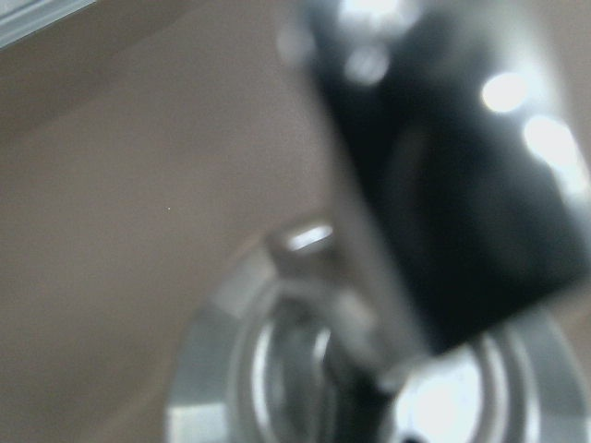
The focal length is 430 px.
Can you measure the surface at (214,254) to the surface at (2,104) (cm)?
15.6 centimeters
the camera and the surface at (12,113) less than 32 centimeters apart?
yes
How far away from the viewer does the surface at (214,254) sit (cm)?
30.9 centimeters
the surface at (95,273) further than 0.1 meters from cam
yes
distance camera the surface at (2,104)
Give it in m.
0.241 meters
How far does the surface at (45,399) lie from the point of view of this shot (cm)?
27.3 centimeters
